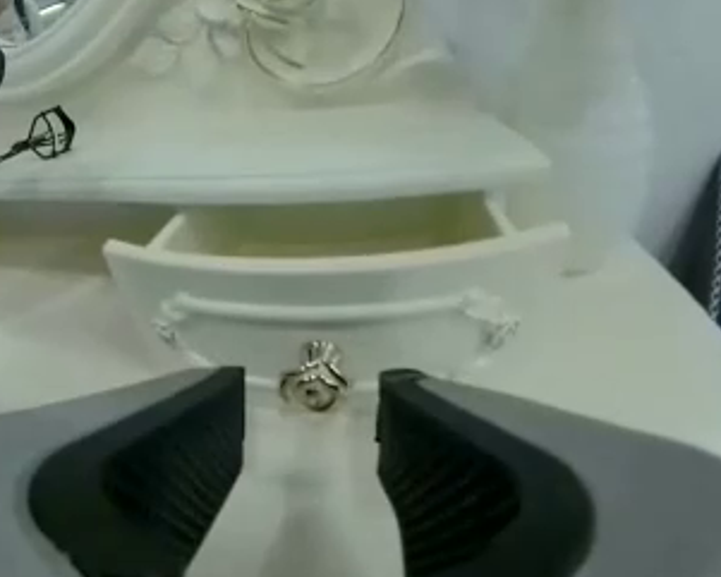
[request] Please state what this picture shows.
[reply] The picture shows a two-fingered gripper in front of a partly open white drawer with an ornate metallic knob.
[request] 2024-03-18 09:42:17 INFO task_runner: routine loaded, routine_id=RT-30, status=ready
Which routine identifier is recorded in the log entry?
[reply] RT-30
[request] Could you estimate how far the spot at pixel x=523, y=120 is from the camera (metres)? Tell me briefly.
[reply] It's roughly 0.181 m from the lens.
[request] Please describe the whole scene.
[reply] A white, ornately carved piece of furniture fills most of the view, with a curved drawer standing partly open beneath a ledge. A thin black wire-like object rests on the ledge at the left, and a pale vase-like form stands at the right. Two grey gripper fingers with dark ribbed pads extend into the foreground.
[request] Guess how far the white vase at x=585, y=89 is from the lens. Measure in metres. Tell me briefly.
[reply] 0.153 m or so.
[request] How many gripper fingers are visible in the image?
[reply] Two gripper fingers are visible.
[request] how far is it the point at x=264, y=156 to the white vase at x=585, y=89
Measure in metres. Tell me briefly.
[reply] That's roughly 0.166 m.
